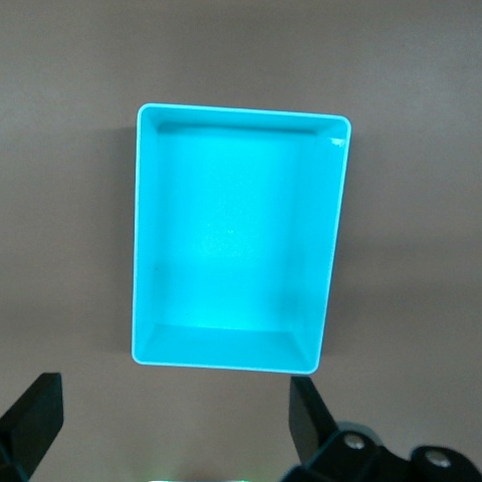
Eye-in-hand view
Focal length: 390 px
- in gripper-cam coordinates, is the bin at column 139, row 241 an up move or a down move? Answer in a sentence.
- It's up.
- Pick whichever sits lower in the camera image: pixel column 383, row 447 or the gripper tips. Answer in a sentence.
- Pixel column 383, row 447 is lower in the camera image.
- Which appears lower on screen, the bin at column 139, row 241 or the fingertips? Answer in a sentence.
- In the photo, the fingertips appear lower than the bin at column 139, row 241.
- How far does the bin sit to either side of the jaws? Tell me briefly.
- From here, 6.5 centimetres left.
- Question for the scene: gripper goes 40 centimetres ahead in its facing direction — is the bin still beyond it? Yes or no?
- no
